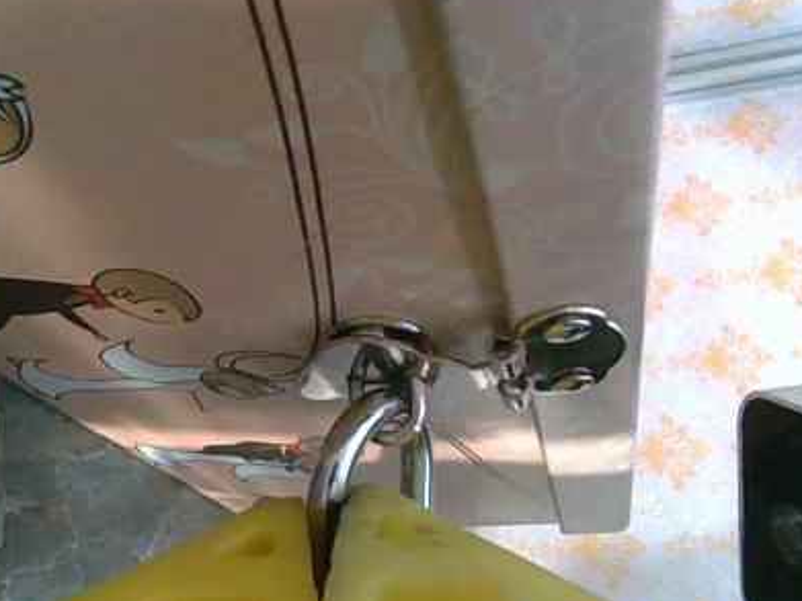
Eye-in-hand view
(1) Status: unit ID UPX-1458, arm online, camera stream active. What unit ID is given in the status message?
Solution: UPX-1458
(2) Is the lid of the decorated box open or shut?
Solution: Shut
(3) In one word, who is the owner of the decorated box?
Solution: Unknown
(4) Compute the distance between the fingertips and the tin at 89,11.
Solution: 6.5 centimeters
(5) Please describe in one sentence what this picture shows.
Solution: Yellow gripper fingers are positioned at a curved metal loop on the latch of a pink box decorated with cartoon figures and pale floral swirls.
